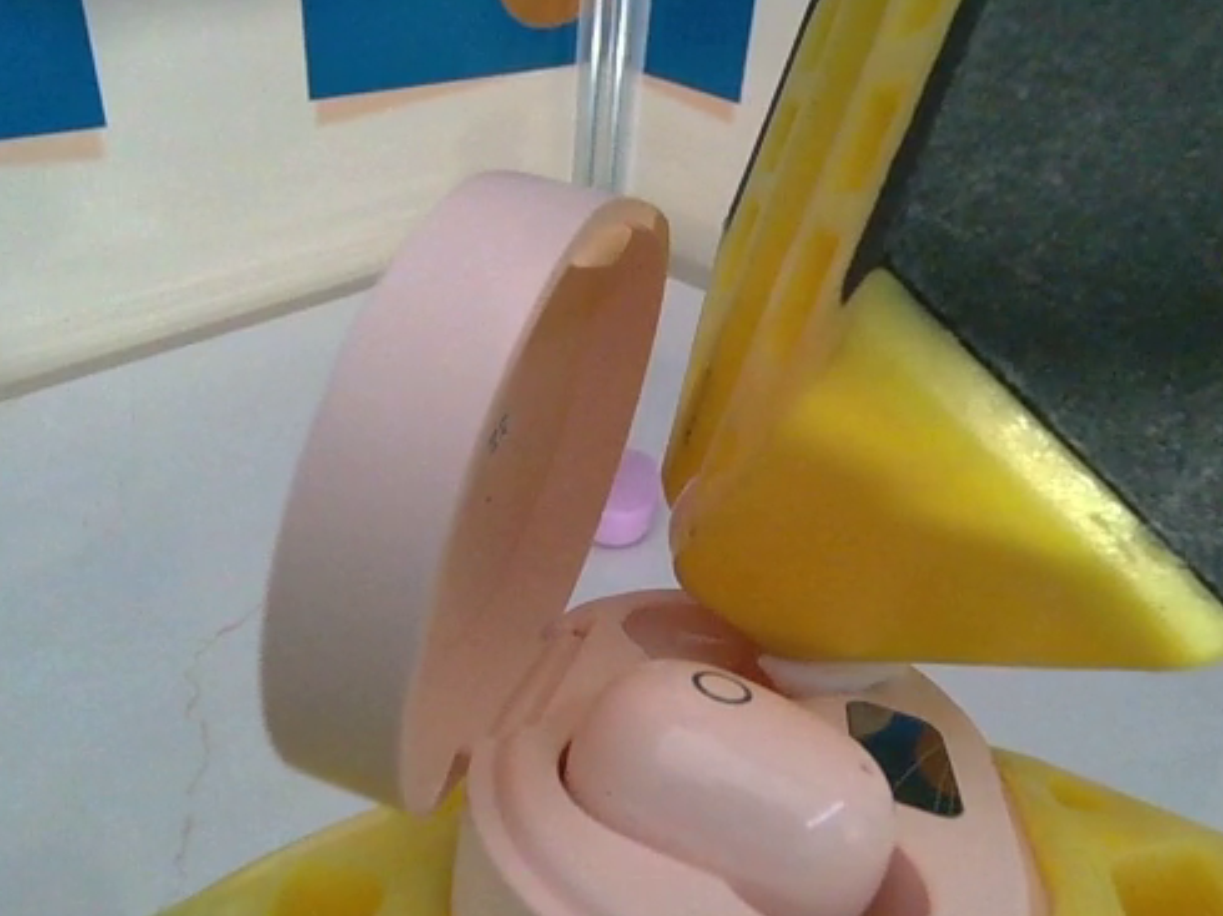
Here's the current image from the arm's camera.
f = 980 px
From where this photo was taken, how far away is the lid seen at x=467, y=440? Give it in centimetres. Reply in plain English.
The distance from the camera to the lid seen at x=467, y=440 is 4.6 cm.
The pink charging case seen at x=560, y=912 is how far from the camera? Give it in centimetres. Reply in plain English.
In camera coordinates, the pink charging case seen at x=560, y=912 has a depth of 5.2 cm.
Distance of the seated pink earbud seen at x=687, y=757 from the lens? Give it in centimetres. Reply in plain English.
The camera is separated from the seated pink earbud seen at x=687, y=757 by 5.9 cm.
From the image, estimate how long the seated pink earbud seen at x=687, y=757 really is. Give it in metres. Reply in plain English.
In the real world, the longest dimension of the seated pink earbud seen at x=687, y=757 is about 0.020 m.
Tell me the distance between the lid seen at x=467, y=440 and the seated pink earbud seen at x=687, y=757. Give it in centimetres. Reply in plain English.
The estimated distance from the seated pink earbud seen at x=687, y=757 to the lid seen at x=467, y=440 is 2.5 cm.
